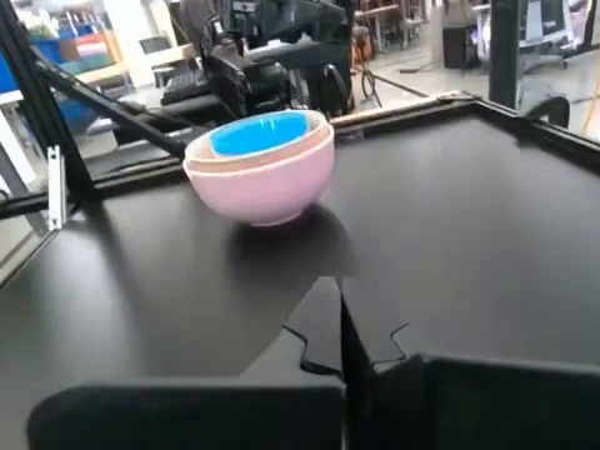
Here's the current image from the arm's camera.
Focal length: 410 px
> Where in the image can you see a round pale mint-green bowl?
Not in view
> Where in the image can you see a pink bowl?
(260, 181)
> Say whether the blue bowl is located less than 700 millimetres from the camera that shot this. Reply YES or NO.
YES
